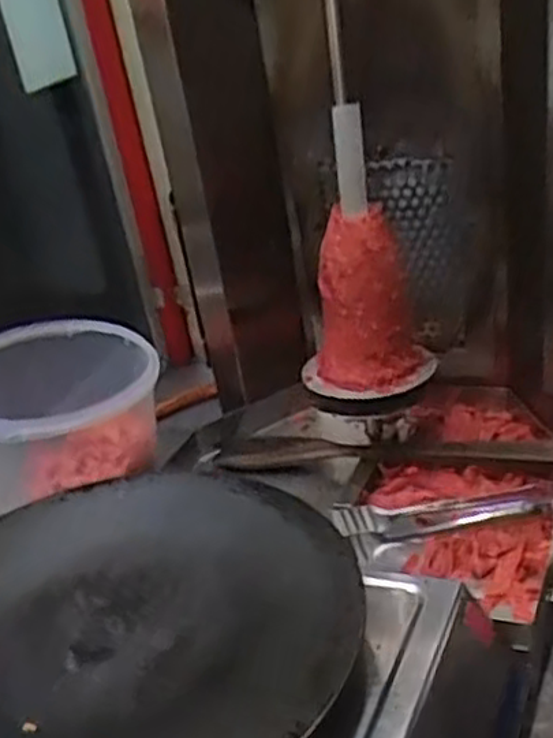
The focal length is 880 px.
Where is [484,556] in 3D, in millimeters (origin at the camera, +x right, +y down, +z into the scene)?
(180, 162, 740)

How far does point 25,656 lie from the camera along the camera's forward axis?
0.57 meters

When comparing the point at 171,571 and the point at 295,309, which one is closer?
the point at 171,571

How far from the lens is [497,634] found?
2.056 feet

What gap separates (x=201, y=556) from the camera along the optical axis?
25.31 inches

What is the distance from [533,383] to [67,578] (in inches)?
23.13

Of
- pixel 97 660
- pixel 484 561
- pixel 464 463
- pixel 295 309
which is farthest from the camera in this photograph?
pixel 295 309

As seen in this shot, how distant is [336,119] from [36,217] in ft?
2.27

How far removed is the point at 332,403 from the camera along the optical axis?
842mm

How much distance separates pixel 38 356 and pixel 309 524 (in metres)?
0.46

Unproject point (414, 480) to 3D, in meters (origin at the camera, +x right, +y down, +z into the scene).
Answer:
(0.137, 0.111, 0.859)

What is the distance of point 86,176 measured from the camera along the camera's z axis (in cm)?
120.3

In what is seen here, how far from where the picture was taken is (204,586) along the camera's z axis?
62.3 cm

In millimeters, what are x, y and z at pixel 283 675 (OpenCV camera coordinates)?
(4, 188, 522)

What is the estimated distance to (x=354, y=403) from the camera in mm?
833

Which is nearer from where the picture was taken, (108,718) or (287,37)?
(108,718)

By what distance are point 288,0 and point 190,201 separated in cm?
21.6

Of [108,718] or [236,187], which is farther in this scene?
[236,187]

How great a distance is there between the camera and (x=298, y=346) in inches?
40.26

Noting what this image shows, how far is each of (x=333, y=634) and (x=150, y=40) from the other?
57.5 cm

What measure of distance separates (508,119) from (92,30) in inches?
19.88

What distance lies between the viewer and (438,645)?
22.16 inches

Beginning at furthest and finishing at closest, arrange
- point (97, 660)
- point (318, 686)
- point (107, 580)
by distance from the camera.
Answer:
1. point (107, 580)
2. point (97, 660)
3. point (318, 686)
